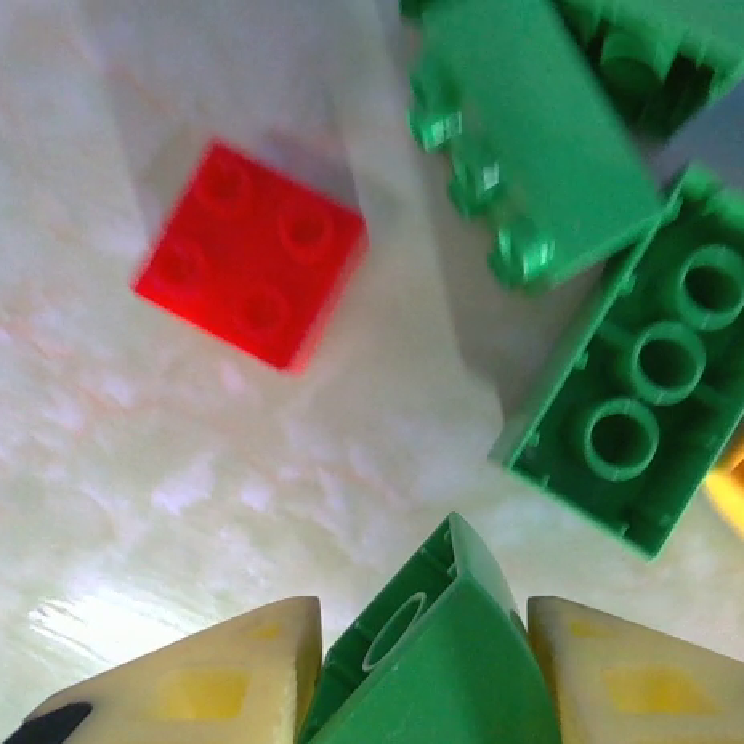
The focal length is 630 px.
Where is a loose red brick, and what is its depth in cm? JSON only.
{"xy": [254, 254], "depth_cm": 10.9}
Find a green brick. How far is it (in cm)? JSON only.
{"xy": [435, 722], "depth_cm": 6.4}
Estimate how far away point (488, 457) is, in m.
0.130
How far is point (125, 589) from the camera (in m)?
0.127
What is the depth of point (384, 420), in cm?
13.0
